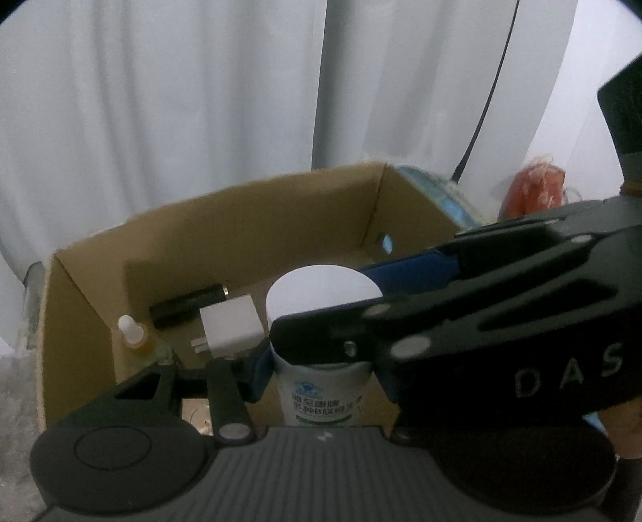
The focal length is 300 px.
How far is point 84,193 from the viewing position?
0.76 meters

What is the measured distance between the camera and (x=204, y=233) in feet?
0.83

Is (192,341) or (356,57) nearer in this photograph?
(192,341)

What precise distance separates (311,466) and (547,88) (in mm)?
1390

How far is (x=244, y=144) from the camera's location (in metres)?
0.91

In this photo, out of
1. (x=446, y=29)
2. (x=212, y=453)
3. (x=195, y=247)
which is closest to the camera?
(x=212, y=453)

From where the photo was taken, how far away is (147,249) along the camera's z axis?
23.1 cm

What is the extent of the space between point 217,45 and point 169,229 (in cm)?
74.5

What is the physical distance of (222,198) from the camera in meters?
0.24

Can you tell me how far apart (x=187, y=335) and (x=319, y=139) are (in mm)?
924

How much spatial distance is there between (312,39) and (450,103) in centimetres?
64.3

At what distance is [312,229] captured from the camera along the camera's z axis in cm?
32.7

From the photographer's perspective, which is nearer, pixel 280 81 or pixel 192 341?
pixel 192 341

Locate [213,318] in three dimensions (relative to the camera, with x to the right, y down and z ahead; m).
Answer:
(-0.116, 0.050, 0.295)

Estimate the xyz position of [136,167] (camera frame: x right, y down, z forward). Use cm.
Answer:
(-62.5, -34.4, 80.6)

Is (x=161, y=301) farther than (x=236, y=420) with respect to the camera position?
Yes

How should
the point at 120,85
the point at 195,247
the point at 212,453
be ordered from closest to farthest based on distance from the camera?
1. the point at 212,453
2. the point at 195,247
3. the point at 120,85

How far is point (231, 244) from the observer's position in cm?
28.1

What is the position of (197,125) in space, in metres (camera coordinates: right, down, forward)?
(-0.402, -0.458, 0.801)

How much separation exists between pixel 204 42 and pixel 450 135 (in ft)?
3.38

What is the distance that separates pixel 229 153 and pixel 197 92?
24.8cm

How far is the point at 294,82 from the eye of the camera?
780mm

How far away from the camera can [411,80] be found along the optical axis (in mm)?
893
